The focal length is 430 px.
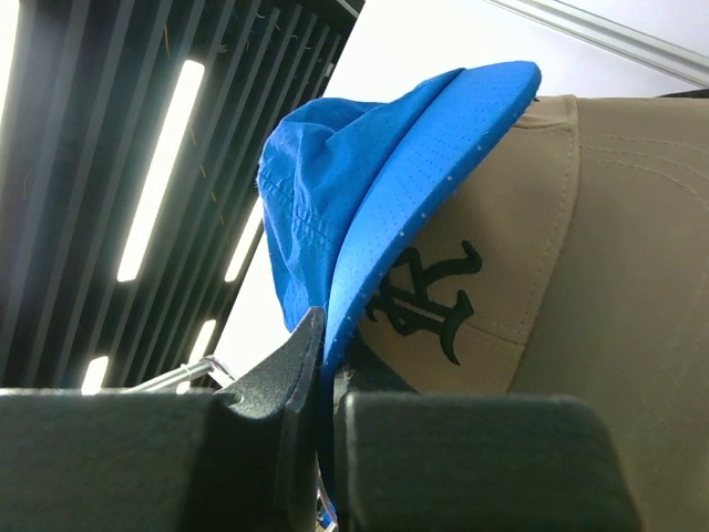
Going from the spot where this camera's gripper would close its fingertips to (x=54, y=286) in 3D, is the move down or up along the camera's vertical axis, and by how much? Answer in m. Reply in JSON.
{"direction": "down", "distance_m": 0.088}

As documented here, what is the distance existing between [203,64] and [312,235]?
222.8 cm

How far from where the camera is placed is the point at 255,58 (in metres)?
2.31

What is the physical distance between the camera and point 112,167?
6.308ft

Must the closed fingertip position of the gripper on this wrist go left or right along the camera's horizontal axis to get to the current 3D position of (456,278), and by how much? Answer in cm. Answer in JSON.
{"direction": "right", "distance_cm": 4.4}

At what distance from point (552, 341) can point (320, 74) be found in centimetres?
301.2

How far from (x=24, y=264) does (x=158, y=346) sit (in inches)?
51.81

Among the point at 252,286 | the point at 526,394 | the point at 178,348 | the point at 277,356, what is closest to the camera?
the point at 277,356

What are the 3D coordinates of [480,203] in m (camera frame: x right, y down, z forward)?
(0.048, -0.022, 0.160)

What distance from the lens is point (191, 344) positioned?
10.833ft

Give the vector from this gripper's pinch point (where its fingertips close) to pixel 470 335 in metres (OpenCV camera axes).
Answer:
(0.049, 0.006, 0.003)

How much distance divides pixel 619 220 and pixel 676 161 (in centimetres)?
2.4

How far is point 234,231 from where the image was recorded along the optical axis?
299.4cm

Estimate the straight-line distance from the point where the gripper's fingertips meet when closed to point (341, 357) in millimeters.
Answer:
49

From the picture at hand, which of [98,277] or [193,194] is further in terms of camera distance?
[193,194]

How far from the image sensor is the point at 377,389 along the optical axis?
0.08m

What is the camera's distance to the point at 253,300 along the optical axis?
42.26 inches

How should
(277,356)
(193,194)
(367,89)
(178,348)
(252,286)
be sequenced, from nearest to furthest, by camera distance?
(277,356) → (367,89) → (252,286) → (193,194) → (178,348)

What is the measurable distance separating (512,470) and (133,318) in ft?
9.72

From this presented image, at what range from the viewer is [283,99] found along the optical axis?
266.5 cm

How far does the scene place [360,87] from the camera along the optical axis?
0.88 meters

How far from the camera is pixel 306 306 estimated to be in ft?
0.49

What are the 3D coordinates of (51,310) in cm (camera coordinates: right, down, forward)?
(-144.7, 23.0, 205.7)

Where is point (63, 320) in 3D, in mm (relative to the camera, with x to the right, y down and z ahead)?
(-1482, 297, 2197)

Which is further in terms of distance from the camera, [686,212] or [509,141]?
[509,141]

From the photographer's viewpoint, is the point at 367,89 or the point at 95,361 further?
the point at 95,361

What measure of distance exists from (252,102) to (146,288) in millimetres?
1272
